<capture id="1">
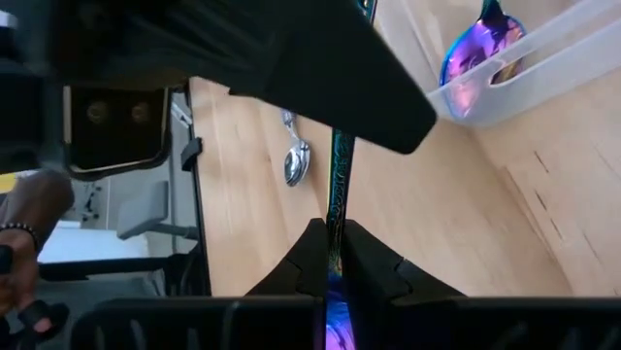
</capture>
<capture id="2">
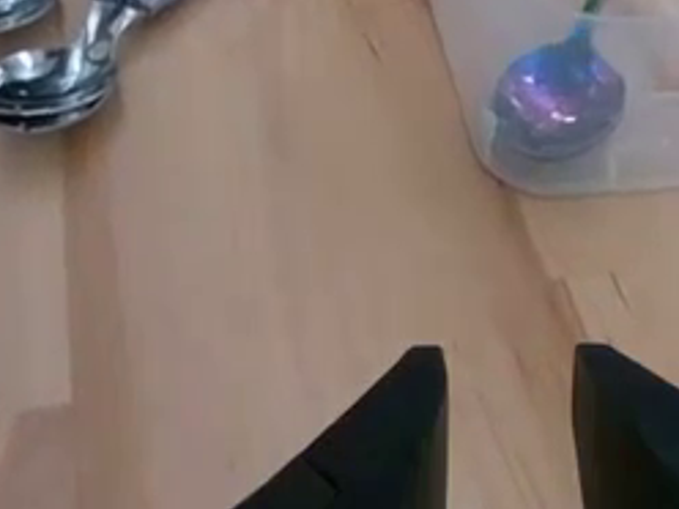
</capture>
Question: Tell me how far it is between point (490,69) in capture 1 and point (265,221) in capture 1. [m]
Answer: 0.247m

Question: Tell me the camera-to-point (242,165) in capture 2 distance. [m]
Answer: 0.288m

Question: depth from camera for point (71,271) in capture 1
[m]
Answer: 0.667m

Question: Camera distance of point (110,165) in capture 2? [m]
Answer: 0.286m

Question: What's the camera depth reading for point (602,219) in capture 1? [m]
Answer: 0.152m

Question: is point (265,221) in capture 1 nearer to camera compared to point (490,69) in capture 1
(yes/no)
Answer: no

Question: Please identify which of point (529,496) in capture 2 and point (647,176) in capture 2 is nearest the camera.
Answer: point (529,496) in capture 2

